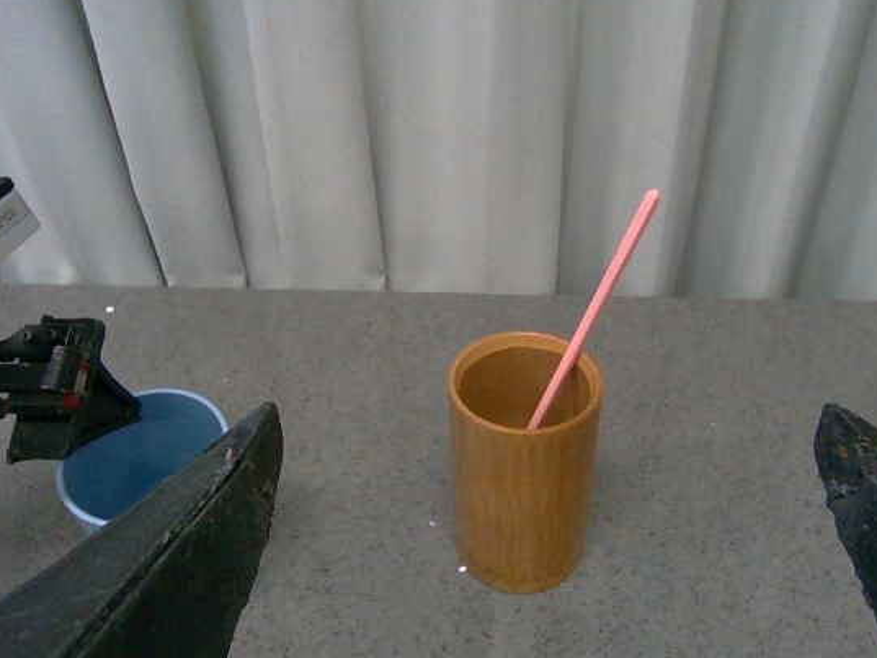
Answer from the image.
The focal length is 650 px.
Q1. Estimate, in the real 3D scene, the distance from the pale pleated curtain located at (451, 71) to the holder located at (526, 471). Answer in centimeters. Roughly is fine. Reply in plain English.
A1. distance from the pale pleated curtain located at (451, 71) to the holder located at (526, 471) is roughly 35 cm

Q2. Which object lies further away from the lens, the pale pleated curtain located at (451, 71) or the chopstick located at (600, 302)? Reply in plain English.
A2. In this photo, of the pale pleated curtain located at (451, 71) and the chopstick located at (600, 302), the more distant one is the pale pleated curtain.

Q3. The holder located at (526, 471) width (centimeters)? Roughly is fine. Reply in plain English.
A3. The holder located at (526, 471) is roughly 7 cm across.

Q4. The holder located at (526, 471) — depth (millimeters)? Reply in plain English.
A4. The holder located at (526, 471) lies at roughly 319 mm from the camera.

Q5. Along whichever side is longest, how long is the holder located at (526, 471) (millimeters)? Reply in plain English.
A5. The estimate for the length of the holder located at (526, 471) is 147 mm.

